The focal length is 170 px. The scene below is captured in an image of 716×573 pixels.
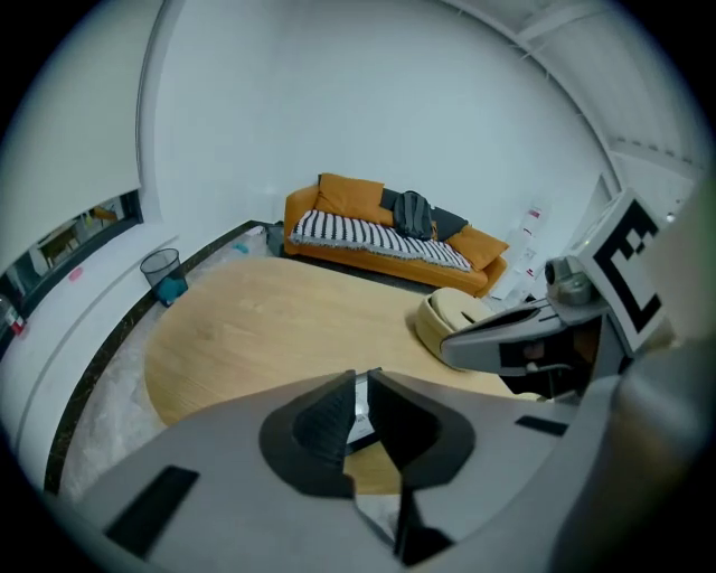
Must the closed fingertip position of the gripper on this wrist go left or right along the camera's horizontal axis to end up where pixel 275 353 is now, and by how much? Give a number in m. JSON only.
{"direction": "left", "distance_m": 0.157}

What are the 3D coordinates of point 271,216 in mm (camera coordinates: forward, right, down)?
(1524, -877, -735)

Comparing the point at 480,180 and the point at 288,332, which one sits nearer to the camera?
the point at 288,332

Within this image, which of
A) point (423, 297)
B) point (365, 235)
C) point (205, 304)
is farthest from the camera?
point (365, 235)

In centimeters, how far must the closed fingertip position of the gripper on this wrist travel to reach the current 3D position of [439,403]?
5.7

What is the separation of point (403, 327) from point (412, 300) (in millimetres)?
126

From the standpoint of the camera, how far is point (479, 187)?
128.1cm

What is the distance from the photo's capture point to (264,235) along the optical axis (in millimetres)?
1490

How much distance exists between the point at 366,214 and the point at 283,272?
0.990 metres

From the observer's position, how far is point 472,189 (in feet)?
4.275

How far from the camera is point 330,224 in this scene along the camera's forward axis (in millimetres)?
1054

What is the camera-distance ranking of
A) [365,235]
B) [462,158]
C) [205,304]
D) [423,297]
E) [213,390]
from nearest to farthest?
[213,390]
[205,304]
[423,297]
[365,235]
[462,158]

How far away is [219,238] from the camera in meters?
1.146

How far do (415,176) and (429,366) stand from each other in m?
1.551

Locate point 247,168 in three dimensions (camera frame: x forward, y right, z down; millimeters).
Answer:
(1143, -970, -1065)

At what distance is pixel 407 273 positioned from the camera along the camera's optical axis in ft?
3.834

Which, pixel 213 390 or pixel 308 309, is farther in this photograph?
pixel 308 309

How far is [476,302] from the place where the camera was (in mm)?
408

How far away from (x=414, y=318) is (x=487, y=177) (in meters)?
1.765

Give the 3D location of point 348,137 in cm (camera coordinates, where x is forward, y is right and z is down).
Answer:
(112.3, -7.8, -126.7)

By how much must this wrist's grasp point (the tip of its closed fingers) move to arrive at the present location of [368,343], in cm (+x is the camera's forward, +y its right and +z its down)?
(24.1, 1.5, 6.3)

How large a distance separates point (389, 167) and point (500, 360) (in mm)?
1614

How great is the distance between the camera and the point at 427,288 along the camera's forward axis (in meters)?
1.450

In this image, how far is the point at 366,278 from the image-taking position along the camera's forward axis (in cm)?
135.0

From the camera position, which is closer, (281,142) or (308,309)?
(308,309)

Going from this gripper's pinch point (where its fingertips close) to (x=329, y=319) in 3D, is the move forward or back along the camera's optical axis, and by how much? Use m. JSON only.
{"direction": "forward", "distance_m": 0.263}

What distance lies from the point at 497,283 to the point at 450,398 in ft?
7.178
